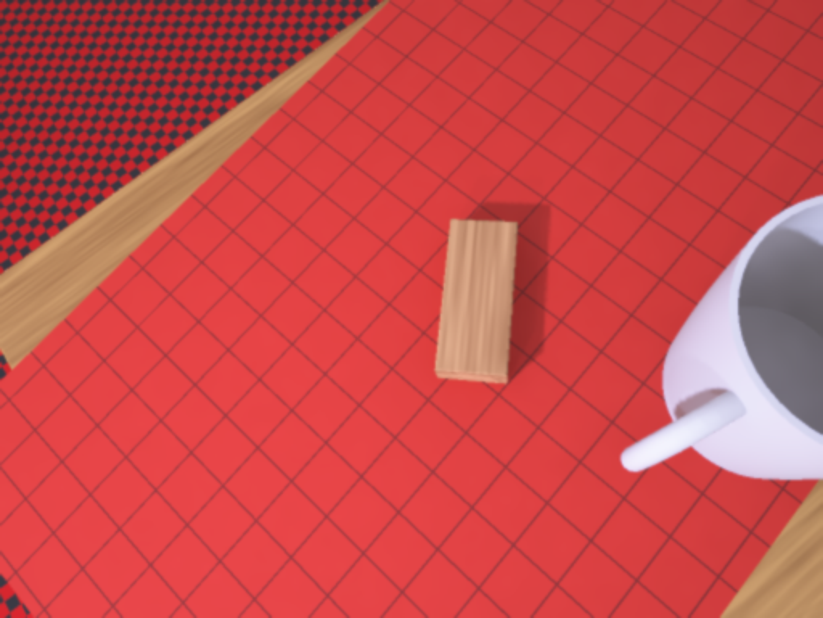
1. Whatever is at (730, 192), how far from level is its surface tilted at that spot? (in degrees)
approximately 0°
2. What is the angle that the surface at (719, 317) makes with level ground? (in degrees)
approximately 89°
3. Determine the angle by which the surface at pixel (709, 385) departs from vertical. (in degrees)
approximately 2°
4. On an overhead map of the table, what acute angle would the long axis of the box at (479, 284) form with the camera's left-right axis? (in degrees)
approximately 84°
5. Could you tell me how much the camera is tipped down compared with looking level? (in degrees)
approximately 70°
